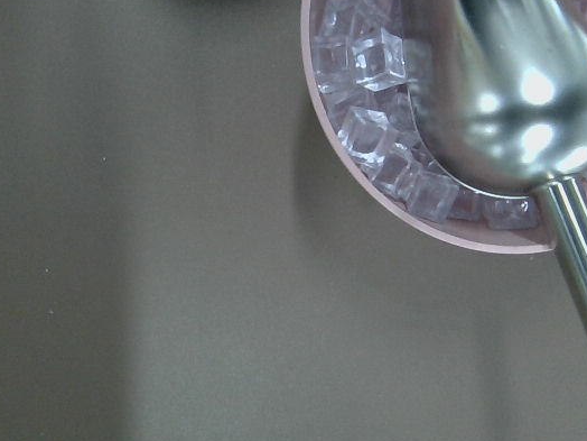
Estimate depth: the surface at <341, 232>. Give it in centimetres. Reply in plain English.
32.9 centimeters from the camera.

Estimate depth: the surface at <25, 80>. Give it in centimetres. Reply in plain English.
30.1 centimeters from the camera.

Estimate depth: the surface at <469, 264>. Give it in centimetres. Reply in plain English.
34.0 centimeters from the camera.

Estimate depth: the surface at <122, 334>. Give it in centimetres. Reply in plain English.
31.8 centimeters from the camera.

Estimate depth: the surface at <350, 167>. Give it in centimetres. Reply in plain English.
23.9 centimeters from the camera.

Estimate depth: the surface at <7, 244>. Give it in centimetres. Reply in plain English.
30.6 centimeters from the camera.

